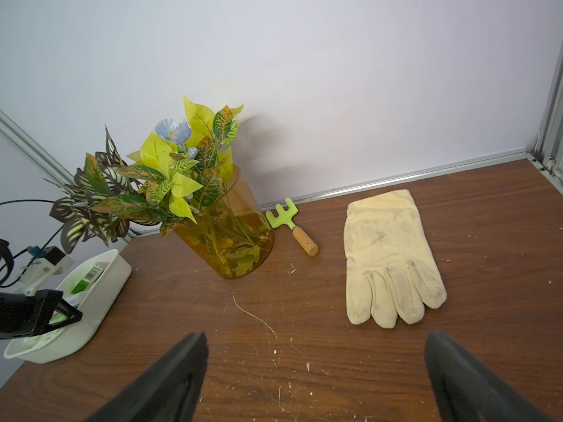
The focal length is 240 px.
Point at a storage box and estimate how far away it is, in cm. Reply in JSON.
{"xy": [102, 292], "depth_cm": 56.7}
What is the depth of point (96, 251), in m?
0.794
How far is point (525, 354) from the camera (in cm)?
25.0
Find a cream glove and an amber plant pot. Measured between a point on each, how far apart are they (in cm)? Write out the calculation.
Cream glove: at (389, 255), depth ≈ 38.1 cm
Amber plant pot: at (227, 248), depth ≈ 45.0 cm
Offset across the image ≈ 28.3 cm
Depth offset = 45.0 - 38.1 = 6.9 cm
Total distance = sqrt(offset across the image^2 + depth offset^2) = sqrt(28.3^2 + 6.9^2) = 29.1 cm
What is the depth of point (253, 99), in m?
0.483
